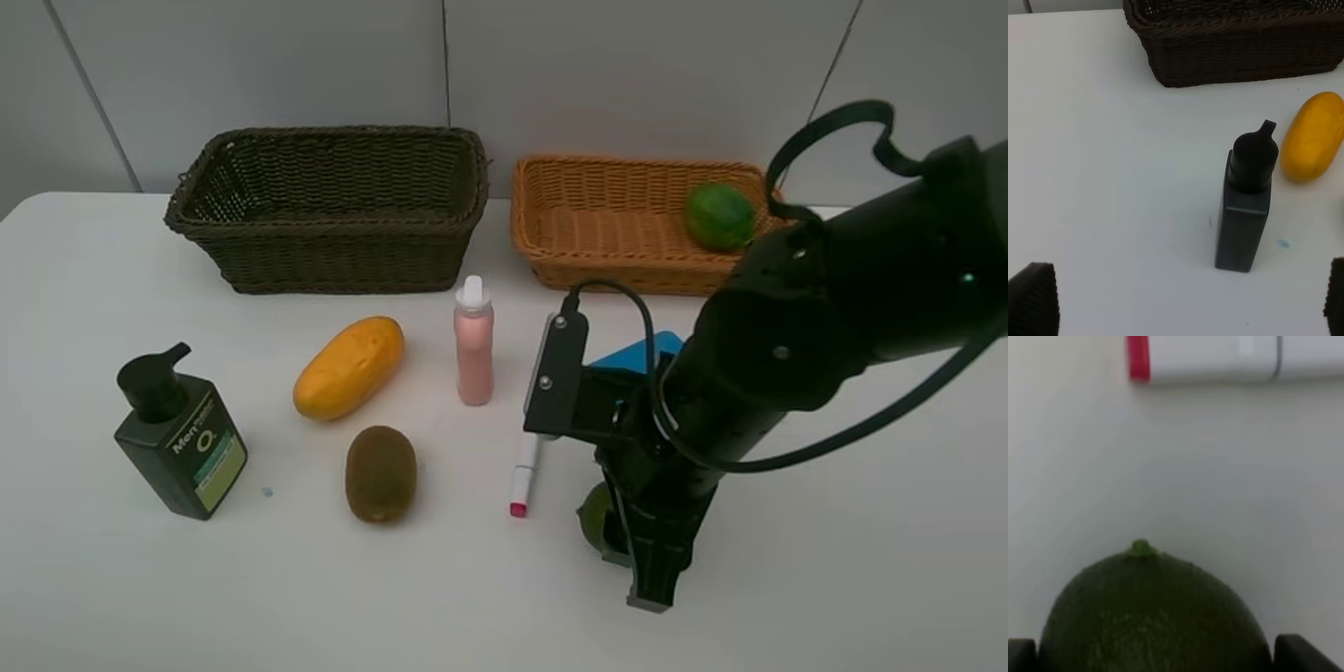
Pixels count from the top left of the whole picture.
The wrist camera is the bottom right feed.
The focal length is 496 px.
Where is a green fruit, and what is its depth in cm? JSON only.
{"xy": [1151, 634], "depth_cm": 9.7}
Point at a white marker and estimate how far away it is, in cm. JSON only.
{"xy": [1206, 356], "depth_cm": 13.0}
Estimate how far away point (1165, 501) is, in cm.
14.9
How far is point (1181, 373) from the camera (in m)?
0.131
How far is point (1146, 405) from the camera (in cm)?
14.0
